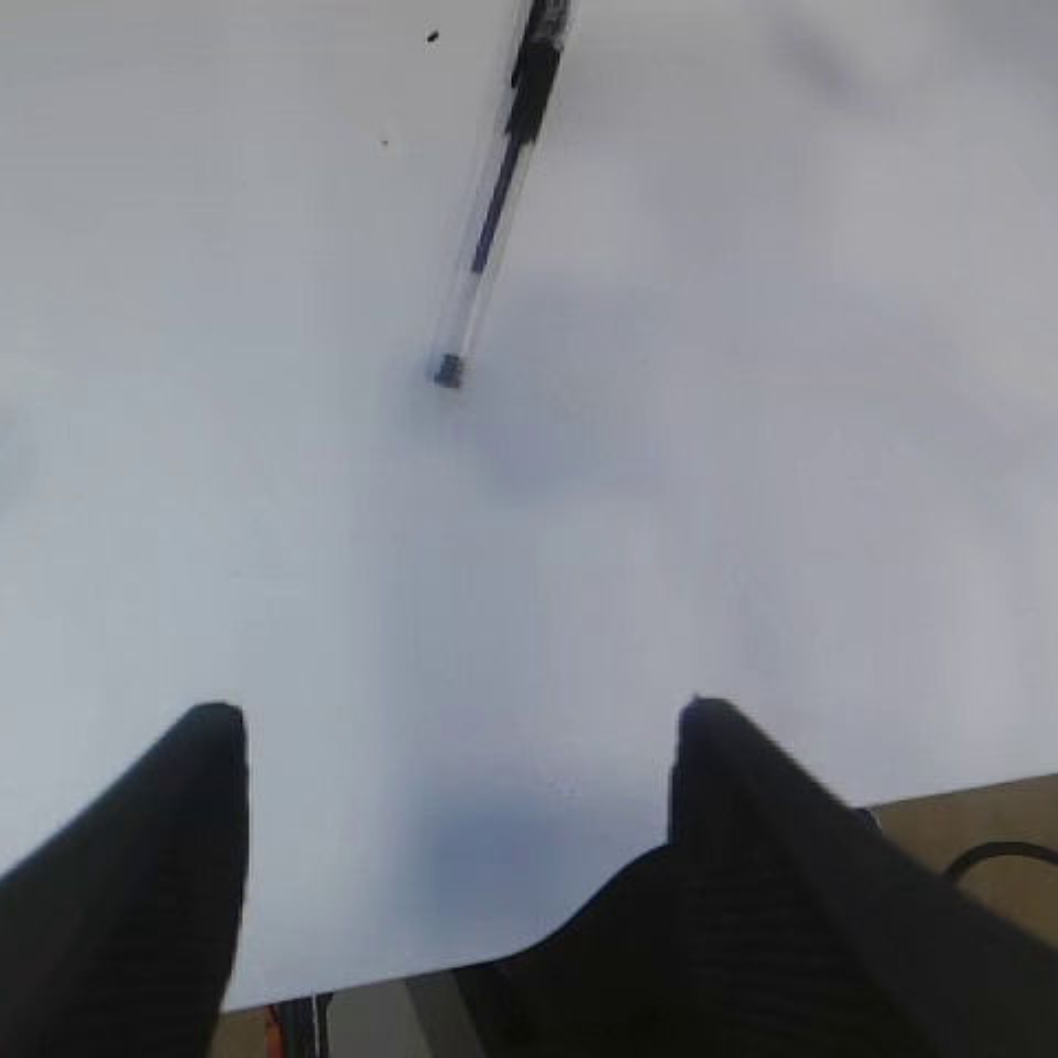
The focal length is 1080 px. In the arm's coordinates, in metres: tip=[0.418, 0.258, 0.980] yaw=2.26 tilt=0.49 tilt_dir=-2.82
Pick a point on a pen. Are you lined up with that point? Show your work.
Pen: pixel (532, 104)
Going straight down, the gripper lands at: (323, 656)
Gap right in the image ≈ 0.062 m
Gap up in the image ≈ 0.172 m
Image right, in the arm's axes = (cos(yaw), sin(yaw)) = (cos(2.26), sin(2.26)) = (-0.636, 0.772)
Image up, in the arm's axes = (-sin(yaw), cos(yaw)) = (-0.772, -0.636)
Move = gap right * image right + gap up * image up = 0.062 * (-0.636, 0.772) + 0.172 * (-0.772, -0.636) = (-0.172, -0.062) m
Target = tip + move = (0.418, 0.258) + (-0.172, -0.062) = (0.246, 0.196) m
Distance to move = sqrt((-0.172)^2 + (-0.062)^2) = 0.183 m
Lined up (within 0.02 m)? 0.183 >= 0.02, so no
